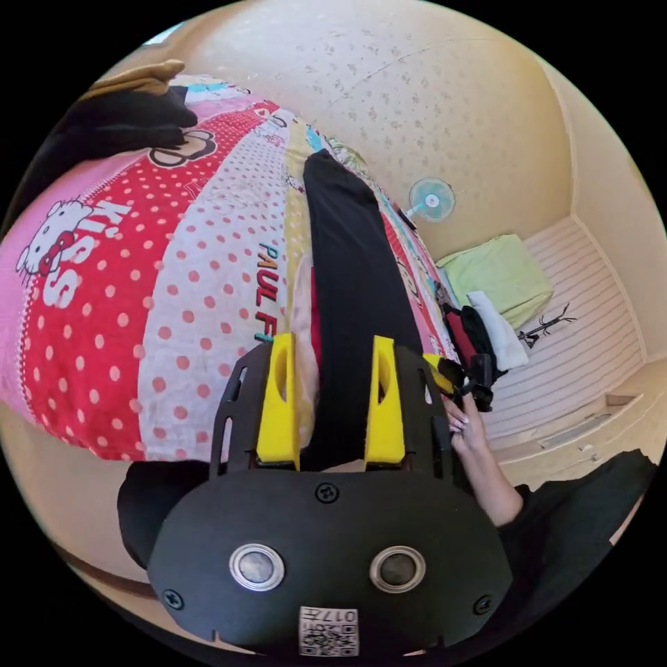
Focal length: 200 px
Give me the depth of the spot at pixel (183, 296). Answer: The distance between the lens and the spot at pixel (183, 296) is 4.4in.
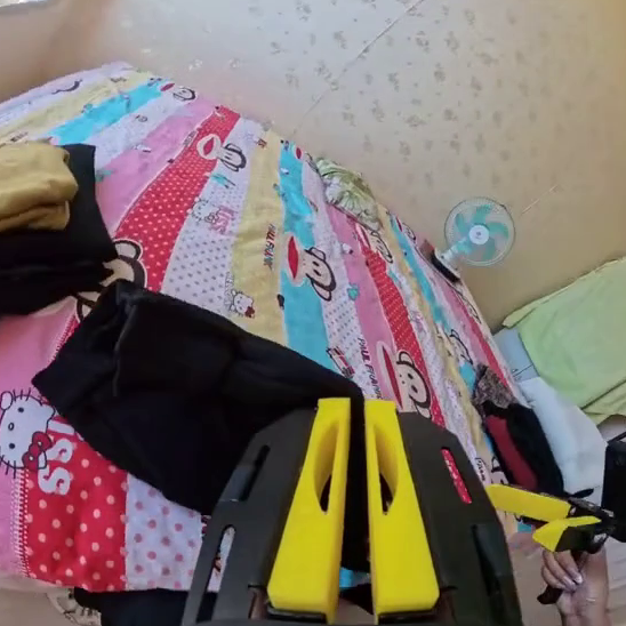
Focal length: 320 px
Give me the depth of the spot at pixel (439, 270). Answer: The distance between the lens and the spot at pixel (439, 270) is 62.6in.
